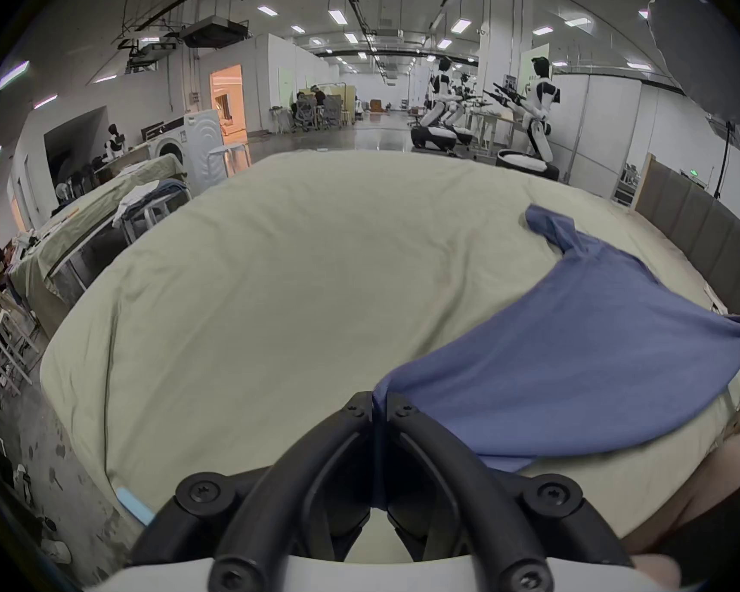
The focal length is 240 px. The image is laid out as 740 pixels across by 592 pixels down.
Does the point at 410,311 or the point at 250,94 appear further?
the point at 250,94

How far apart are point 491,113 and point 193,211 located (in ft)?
13.266

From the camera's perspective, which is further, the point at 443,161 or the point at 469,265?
the point at 443,161

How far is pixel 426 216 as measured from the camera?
0.407m

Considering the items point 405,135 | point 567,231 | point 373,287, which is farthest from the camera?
point 405,135

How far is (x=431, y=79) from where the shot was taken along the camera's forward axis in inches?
103.72

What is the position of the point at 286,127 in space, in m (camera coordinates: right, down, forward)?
(-2.332, -4.605, 5.418)

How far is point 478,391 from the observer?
158 mm

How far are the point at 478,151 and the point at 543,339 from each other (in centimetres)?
470.3

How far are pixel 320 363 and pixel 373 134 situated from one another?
5795 millimetres

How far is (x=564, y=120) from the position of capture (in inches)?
87.11

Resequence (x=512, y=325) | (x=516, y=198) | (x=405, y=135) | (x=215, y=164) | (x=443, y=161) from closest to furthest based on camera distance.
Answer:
(x=512, y=325)
(x=516, y=198)
(x=443, y=161)
(x=215, y=164)
(x=405, y=135)

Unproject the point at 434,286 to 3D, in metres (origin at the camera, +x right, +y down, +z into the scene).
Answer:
(0.071, -0.011, 0.265)

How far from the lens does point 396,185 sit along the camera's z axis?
21.16 inches

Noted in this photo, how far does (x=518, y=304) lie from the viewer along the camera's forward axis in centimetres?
23.3

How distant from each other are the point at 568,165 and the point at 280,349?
4.164 metres

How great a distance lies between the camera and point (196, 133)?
60.49 inches

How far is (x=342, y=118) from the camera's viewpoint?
570.5cm

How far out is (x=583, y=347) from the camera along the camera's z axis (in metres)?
0.176

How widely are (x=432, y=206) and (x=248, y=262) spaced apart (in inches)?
13.41

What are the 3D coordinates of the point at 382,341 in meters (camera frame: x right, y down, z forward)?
(0.011, 0.040, 0.212)

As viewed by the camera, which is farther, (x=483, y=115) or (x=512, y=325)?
(x=483, y=115)

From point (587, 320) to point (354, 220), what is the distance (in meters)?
0.361
